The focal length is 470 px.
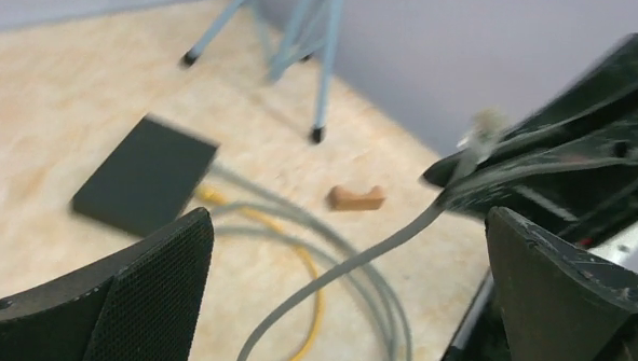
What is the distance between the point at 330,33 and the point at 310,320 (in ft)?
1.24

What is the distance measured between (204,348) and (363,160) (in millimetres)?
384

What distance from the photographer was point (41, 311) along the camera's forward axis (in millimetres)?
72

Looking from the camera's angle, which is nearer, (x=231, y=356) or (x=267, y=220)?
(x=231, y=356)

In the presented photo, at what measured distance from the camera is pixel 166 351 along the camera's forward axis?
0.11m

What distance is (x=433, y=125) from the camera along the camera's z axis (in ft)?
2.84

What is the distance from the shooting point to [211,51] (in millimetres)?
790

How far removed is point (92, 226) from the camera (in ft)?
1.64

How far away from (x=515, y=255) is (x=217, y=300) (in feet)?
1.37

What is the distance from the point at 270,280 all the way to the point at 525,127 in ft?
1.27

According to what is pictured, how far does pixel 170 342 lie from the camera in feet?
0.38

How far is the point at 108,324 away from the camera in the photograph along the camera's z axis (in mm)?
88

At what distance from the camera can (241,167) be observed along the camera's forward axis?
63.1cm

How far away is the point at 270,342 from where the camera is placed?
18.97 inches

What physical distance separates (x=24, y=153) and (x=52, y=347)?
1.776 feet

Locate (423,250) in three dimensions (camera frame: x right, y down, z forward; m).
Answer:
(0.147, 0.097, 0.648)

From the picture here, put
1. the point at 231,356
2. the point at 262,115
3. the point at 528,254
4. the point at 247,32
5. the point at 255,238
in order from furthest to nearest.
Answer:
the point at 247,32 > the point at 262,115 > the point at 255,238 > the point at 231,356 > the point at 528,254

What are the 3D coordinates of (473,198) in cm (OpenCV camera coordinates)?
(6.6, 0.8, 19.6)

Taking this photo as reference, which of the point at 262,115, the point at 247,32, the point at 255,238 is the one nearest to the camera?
the point at 255,238

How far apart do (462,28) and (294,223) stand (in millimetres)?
445

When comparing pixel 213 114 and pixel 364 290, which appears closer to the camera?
pixel 364 290

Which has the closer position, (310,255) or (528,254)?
(528,254)

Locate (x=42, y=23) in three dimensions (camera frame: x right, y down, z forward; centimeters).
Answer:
(-40.6, -23.3, 70.0)
